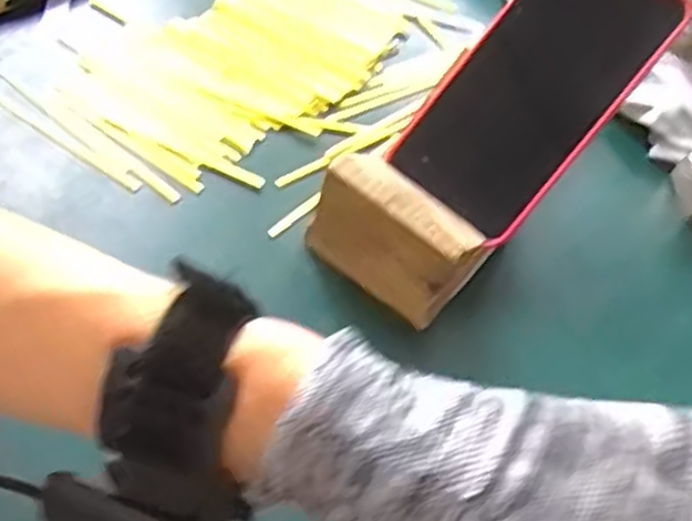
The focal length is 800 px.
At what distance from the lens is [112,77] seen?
48.2 cm

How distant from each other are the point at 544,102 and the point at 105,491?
31.9cm

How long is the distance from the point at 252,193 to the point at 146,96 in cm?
9.0

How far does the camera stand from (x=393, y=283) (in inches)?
16.27

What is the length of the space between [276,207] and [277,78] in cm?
9.7

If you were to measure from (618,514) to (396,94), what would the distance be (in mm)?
392

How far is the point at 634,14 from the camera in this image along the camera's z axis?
442 millimetres

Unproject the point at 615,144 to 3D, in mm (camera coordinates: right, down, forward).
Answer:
(169, -73, 539)

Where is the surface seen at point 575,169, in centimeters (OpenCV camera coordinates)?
(13.7, -5.5, 51.1)

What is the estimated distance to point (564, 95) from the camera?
0.448m

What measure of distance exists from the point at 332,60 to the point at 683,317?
26.3 cm

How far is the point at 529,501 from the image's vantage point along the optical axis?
0.183 m

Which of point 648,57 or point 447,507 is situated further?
point 648,57

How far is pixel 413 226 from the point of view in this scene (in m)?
0.397

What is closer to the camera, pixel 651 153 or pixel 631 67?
pixel 631 67

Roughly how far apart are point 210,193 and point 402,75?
16.5 cm

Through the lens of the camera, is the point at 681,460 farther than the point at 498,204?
No

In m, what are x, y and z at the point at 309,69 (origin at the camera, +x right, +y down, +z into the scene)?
(-0.025, -0.123, 0.519)

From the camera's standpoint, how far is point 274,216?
1.505 feet

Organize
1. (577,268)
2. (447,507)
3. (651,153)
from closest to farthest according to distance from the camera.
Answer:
(447,507), (577,268), (651,153)

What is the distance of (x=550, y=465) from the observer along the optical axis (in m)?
0.187

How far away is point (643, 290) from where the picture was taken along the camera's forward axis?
496 millimetres

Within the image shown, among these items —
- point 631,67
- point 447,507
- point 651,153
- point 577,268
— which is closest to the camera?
point 447,507
